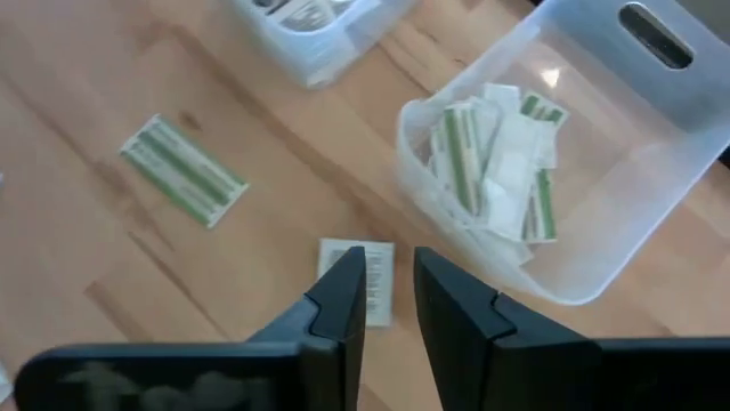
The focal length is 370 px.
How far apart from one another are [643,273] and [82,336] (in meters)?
0.39

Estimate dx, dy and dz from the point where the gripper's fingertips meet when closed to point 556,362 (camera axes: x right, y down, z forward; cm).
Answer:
(1.3, 0.1, -6.4)

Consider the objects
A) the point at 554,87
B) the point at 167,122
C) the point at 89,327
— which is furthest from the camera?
the point at 554,87

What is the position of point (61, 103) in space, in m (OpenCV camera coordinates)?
(-0.219, -0.072, 0.267)

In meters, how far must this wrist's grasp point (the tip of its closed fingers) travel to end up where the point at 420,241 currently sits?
0.16

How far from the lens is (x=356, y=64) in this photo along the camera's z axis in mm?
291

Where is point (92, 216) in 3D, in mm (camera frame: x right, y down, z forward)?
(-185, 9, 251)

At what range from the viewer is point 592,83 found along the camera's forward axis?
301mm

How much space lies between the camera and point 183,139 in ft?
0.88

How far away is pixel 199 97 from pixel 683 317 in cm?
39.1

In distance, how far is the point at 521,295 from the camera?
262 millimetres

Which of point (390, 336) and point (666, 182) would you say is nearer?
point (390, 336)

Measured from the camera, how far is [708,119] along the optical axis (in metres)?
0.24

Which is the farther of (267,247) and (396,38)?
(396,38)

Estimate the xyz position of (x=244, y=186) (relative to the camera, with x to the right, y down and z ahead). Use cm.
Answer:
(-8.4, -1.2, 26.3)

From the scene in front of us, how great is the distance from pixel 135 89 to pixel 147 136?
39 millimetres

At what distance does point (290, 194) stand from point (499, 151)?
0.493 feet

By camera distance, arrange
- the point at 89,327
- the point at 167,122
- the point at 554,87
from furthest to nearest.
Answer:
the point at 554,87 > the point at 167,122 > the point at 89,327

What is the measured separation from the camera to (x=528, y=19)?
251 millimetres

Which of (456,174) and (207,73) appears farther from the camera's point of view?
(207,73)

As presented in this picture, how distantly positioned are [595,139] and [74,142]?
15.39 inches

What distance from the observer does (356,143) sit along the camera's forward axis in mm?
277

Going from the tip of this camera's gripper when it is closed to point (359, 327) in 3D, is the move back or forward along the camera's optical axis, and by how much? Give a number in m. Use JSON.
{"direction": "back", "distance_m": 0.028}

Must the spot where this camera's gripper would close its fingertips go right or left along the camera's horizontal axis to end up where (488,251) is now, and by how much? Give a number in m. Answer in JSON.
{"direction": "right", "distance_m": 0.069}

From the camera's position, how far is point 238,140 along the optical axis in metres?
0.27

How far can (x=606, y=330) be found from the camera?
10.25 inches

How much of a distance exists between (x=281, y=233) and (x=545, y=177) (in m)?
0.19
